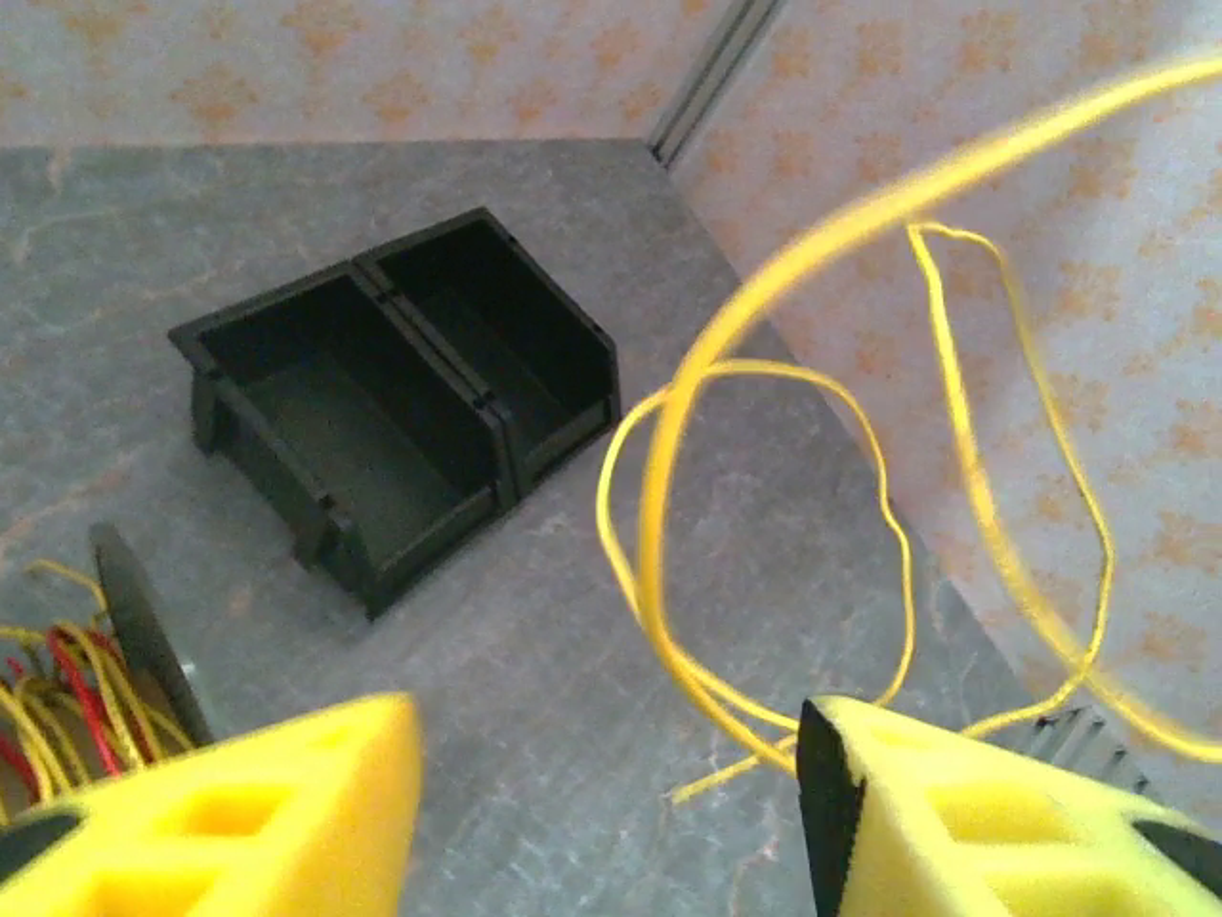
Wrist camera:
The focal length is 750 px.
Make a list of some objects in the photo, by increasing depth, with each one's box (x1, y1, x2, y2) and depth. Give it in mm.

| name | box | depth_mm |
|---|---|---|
| red wire | [46, 629, 122, 776] | 218 |
| black plastic bin | [170, 267, 514, 617] | 489 |
| black plastic bin | [357, 208, 621, 493] | 574 |

